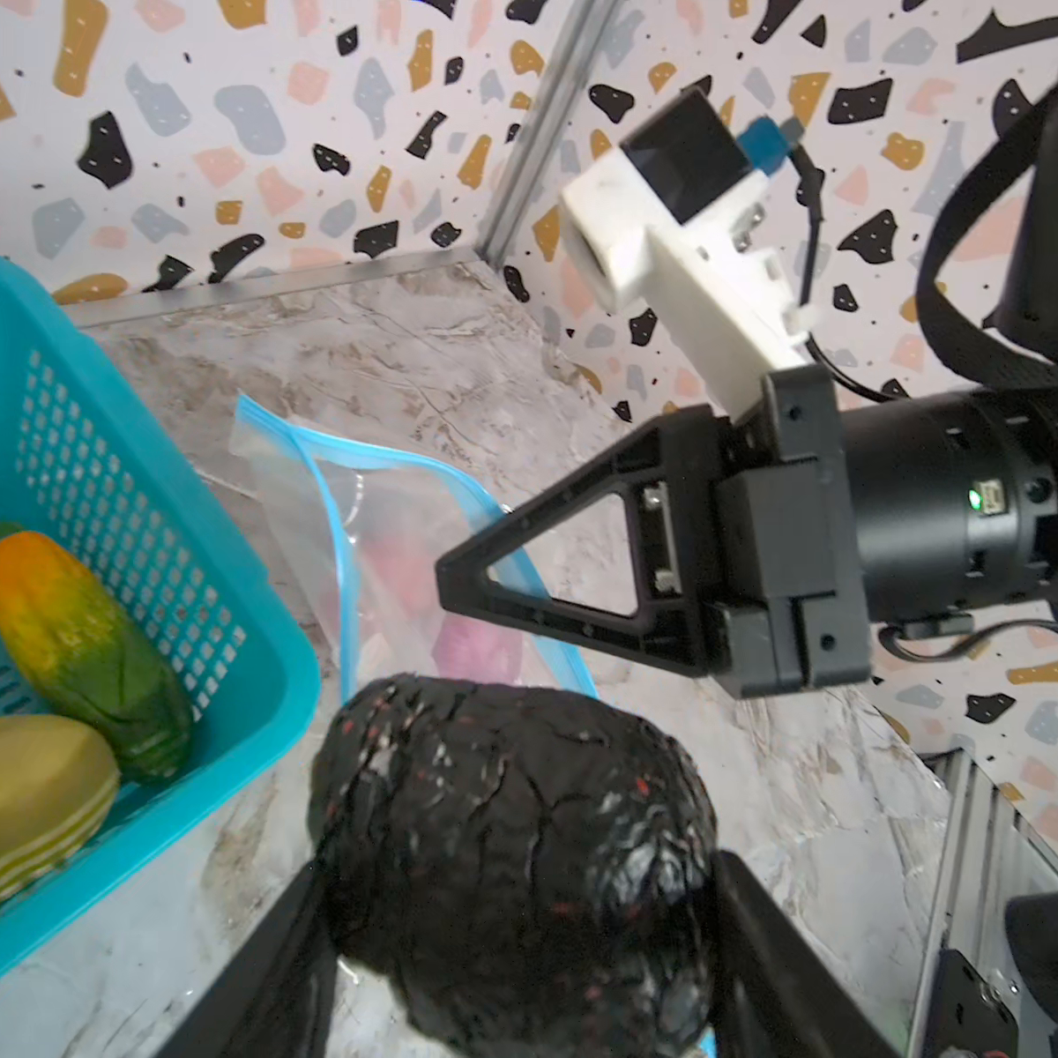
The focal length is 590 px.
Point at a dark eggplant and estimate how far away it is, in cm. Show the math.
Location: (517, 823)
Edges: (316, 860), (713, 877)
Apparent size = √((713 - 316)² + (877 - 860)²) = 397 px
True size ≈ 5.6 cm
Depth = focal length · true size / apparent size = 590 · 5.6 / 397 = 8.3 cm
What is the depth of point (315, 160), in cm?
47.8
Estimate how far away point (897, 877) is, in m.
0.48
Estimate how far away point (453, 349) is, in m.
0.56
